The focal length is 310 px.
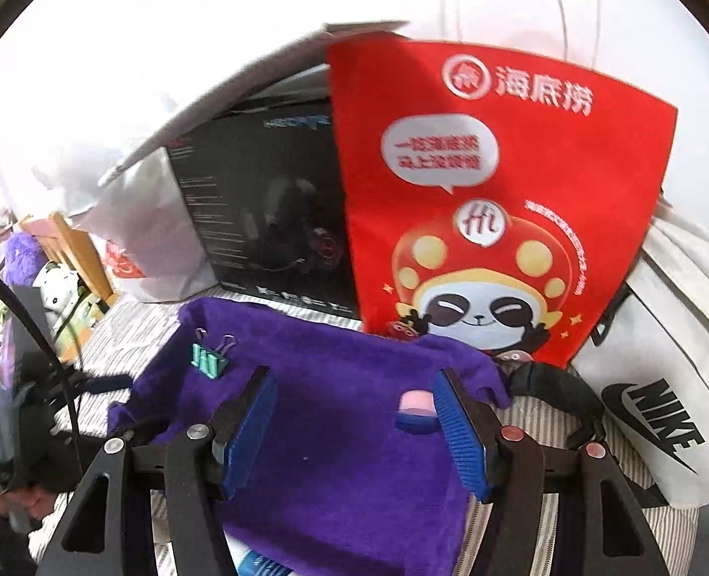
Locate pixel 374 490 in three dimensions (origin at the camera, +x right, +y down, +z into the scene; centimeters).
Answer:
(1.6, 16.3, 20.6)

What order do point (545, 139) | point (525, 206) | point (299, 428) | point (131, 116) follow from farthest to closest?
point (131, 116), point (299, 428), point (525, 206), point (545, 139)

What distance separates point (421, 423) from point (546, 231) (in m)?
0.180

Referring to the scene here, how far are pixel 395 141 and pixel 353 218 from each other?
0.241 feet

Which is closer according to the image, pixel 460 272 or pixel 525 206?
pixel 525 206

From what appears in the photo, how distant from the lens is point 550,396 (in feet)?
0.763

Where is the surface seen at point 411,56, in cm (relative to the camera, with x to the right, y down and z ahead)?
(3.2, -13.2, 13.4)

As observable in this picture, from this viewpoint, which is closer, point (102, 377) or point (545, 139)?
point (545, 139)

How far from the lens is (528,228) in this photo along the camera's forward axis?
0.591 ft

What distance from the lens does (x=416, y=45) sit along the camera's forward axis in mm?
128

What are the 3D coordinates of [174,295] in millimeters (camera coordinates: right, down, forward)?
(-261, 10, 384)

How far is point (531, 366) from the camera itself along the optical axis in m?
0.247

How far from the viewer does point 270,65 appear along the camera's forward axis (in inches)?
4.46

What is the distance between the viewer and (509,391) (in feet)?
0.798

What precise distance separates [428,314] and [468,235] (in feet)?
0.282

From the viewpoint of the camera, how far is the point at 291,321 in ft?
0.998

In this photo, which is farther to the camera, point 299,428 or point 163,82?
point 163,82

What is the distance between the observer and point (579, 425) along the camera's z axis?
21.4 centimetres

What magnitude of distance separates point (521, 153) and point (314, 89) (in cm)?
15.4

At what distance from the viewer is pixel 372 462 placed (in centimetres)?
22.4

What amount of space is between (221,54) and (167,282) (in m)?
0.312

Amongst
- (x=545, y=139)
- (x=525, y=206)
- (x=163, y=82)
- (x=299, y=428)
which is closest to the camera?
(x=545, y=139)

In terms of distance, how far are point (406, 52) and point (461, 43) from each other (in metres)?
0.032
